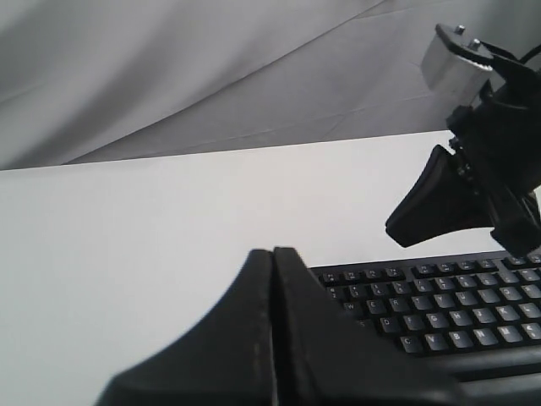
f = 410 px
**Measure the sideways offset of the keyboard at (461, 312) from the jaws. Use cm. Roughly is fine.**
15 right

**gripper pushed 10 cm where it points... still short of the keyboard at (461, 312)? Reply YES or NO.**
YES

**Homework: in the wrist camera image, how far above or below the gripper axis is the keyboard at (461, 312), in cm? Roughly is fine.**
15 down

